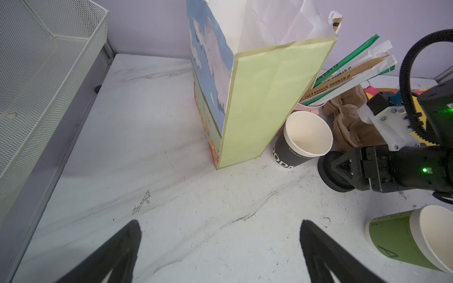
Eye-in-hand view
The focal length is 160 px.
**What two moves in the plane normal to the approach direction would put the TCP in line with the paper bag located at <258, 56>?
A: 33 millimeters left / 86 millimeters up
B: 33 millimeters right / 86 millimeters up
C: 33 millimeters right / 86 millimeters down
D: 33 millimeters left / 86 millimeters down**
B

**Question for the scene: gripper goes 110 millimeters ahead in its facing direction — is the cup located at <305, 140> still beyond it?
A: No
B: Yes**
B

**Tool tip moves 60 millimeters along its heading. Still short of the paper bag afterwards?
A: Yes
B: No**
A

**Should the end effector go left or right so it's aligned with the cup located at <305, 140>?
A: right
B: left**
A

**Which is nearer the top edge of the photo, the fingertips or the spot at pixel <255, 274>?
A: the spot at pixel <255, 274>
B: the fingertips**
B

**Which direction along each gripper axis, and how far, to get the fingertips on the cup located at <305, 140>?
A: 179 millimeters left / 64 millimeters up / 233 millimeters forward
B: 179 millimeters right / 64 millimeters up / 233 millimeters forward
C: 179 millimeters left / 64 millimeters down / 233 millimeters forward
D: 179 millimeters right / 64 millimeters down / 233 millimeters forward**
D

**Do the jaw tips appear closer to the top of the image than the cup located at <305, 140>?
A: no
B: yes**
A

